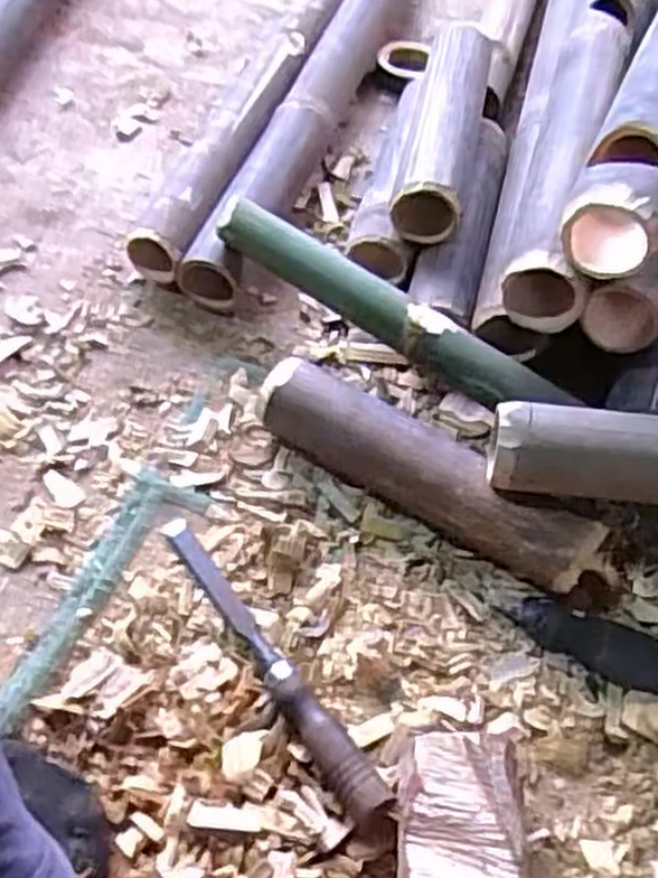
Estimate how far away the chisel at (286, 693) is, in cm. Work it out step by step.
Edge pixels: (171, 522), (386, 830)
Actual size ≈ 23.7 cm
Size in pixels = √((386 − 171)² + (830 − 522)²) = 376 px
Focal length ≈ 870 px
Depth = focal length × actual size ÷ size in pixels = 870 × 23.7 ÷ 376 = 54.8 cm
